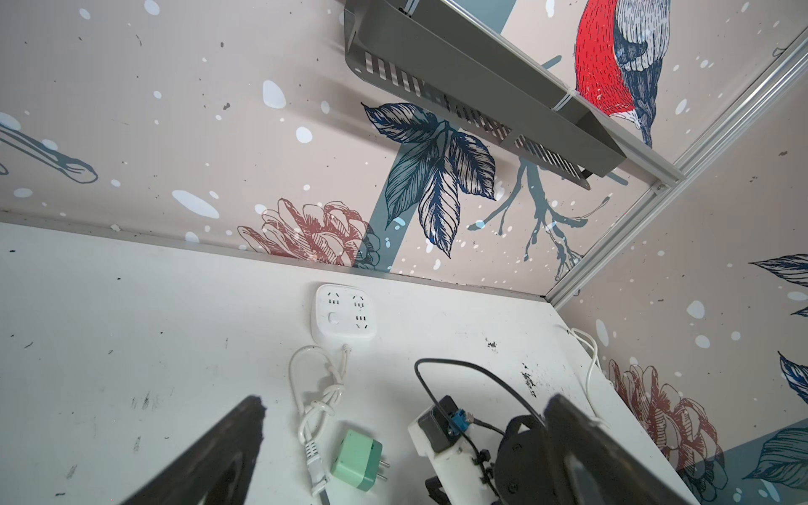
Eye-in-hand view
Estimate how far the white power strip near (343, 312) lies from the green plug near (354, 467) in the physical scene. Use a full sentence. The segment joining the green plug near (354, 467) and the white power strip near (343, 312) has a length of 19.0 centimeters.
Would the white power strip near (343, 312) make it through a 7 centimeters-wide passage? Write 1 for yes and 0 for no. 0
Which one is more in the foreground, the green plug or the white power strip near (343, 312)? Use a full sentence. Comparing the green plug with the white power strip near (343, 312), the nearer to the camera is the green plug.
